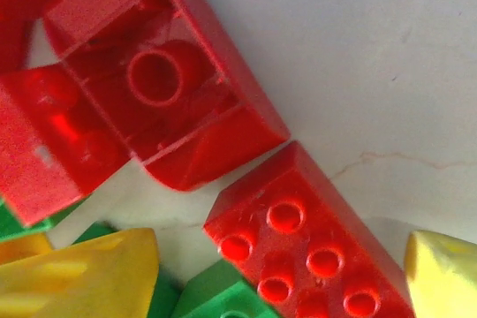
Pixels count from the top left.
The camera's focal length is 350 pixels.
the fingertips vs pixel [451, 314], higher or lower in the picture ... higher
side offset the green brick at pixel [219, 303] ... left by 1.8 centimeters
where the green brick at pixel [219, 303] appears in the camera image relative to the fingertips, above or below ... below
